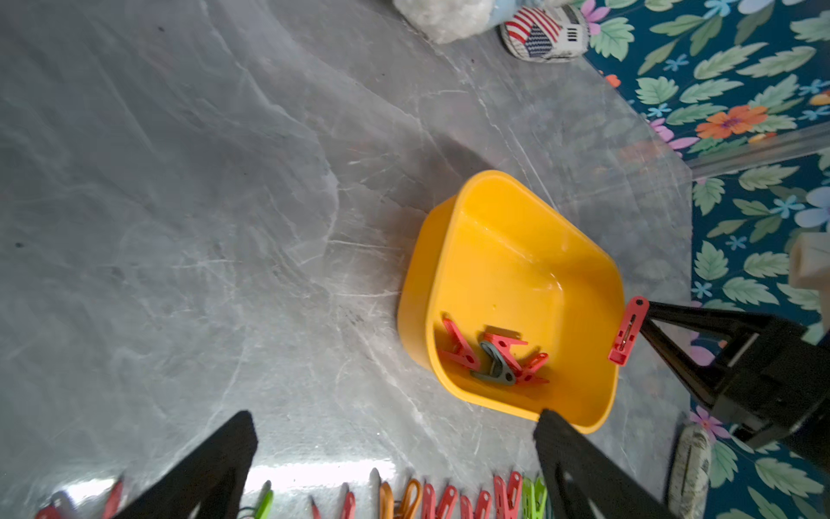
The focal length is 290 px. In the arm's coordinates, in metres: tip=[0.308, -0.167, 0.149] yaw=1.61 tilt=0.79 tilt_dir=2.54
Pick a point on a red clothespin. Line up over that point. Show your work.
Red clothespin: pixel (638, 305)
Going straight down, the gripper lands at: (306, 359)
Error right in the picture ≈ 0.221 m
Error up in the picture ≈ 0.035 m
Picture right, in the arm's axes = (cos(yaw), sin(yaw)) = (cos(1.61), sin(1.61)) = (-0.039, 0.999)
Picture up, in the arm's axes = (-sin(yaw), cos(yaw)) = (-0.999, -0.039)
Move = error right · picture right + error up · picture up = 0.221 · (-0.039, 0.999) + 0.035 · (-0.999, -0.039) = (-0.044, 0.219) m
New position = tip + move = (0.308, -0.167) + (-0.044, 0.219) = (0.264, 0.052) m
Distance to move = √((-0.044)² + 0.219²) = 0.223 m
Lined up before moving (within 0.02 m)? 0.223 ≥ 0.02, so no
